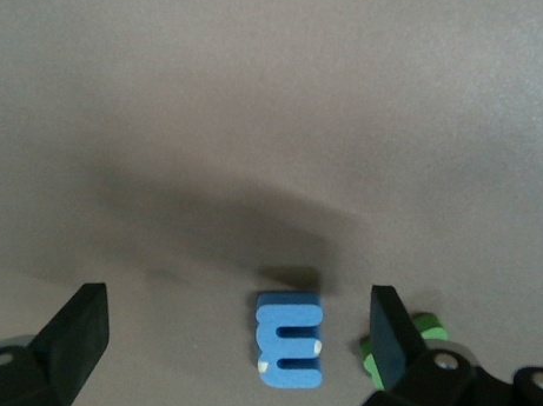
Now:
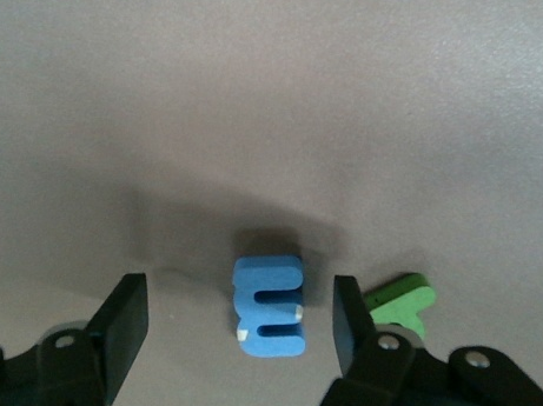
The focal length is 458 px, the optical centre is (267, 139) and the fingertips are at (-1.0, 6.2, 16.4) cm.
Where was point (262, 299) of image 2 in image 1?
[283, 334]
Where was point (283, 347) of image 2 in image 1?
[301, 379]
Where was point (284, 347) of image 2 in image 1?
[302, 380]
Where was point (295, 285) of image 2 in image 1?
[315, 322]
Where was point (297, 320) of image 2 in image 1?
[315, 355]
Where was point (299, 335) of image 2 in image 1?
[317, 369]
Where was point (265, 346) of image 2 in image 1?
[284, 378]
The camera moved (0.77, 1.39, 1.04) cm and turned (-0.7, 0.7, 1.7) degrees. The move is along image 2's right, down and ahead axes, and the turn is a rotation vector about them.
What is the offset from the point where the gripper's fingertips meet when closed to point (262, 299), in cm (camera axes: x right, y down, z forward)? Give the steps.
In image 1: (283, 334)
Lens distortion: small
Corrected for the turn = (283, 334) rotated by (0.7, -0.7, -1.7) degrees = (283, 327)
Shift in y = 327 - 299 = 28 px
Pixels from centre = 327 - 139 = 188 px
Depth = (focal length * move down - pixels from centre * move ahead) / shift = (458 * 1.39 - 188 * 1.04) / 28 = (636.62 - 195.52) / 28 = 441.1 / 28 = 15.8 cm
Right of the camera = (x - centre x) * depth / focal length = (262 - 267) * 15.8 / 458 = -0.2 cm
Down from the camera = (y - centre y) * depth / focal length = (299 - 139) * 15.8 / 458 = 5.5 cm
Offset = (right, down, depth) - fingertips = (-0.2, 5.5, 15.8) - (-1.0, 6.2, 16.4) = (0.8, -0.7, -0.6) cm
Would closing now pinch that exact spot? yes
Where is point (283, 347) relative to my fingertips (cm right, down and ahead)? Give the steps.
In image 1: (301, 379)
Lens distortion: small
Corrected for the turn = (301, 379) rotated by (0.7, -0.7, -1.7) degrees = (302, 371)
Shift in y = 371 - 347 = 24 px
Pixels from centre = 371 - 139 = 232 px
Depth = (focal length * move down - pixels from centre * move ahead) / shift = (458 * 1.39 - 232 * 1.04) / 24 = (636.62 - 241.28) / 24 = 395.34 / 24 = 16.5 cm
Right of the camera = (x - centre x) * depth / focal length = (283 - 267) * 16.5 / 458 = 0.6 cm
Down from the camera = (y - centre y) * depth / focal length = (347 - 139) * 16.5 / 458 = 7.5 cm
Offset = (right, down, depth) - fingertips = (0.6, 7.5, 16.5) - (-1.0, 6.2, 16.4) = (1.6, 1.3, 0.1) cm
Would closing now pinch that exact spot? maybe
